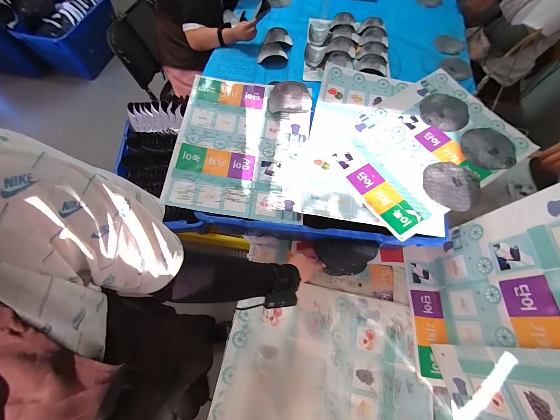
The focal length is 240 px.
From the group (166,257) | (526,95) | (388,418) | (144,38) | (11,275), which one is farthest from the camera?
(526,95)

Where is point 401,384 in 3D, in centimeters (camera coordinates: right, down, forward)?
(31.0, 44.4, 61.6)

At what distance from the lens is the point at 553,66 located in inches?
54.97

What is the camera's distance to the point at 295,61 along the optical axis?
3.901 ft

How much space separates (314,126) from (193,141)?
1.243ft

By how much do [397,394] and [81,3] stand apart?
10.170 ft

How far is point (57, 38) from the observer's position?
1.877 m

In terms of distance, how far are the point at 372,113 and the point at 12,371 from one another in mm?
895

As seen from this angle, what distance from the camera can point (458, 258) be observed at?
641 mm

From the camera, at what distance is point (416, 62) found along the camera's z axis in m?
1.182

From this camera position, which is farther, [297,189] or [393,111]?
[393,111]

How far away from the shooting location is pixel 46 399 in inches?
8.05

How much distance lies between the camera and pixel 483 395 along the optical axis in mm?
532

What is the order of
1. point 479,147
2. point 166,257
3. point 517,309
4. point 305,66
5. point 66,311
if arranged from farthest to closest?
point 305,66
point 479,147
point 517,309
point 166,257
point 66,311

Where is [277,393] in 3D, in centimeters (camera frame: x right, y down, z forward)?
(-0.6, 46.1, 61.1)

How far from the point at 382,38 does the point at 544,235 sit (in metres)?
1.105

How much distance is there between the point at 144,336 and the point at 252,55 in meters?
1.185

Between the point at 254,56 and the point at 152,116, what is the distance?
557mm

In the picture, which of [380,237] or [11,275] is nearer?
[11,275]

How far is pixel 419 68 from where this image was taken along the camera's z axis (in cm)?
118.2

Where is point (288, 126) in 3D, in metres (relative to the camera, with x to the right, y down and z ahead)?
(0.026, -0.267, 0.777)

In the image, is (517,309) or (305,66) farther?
(305,66)

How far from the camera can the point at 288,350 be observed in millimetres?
650
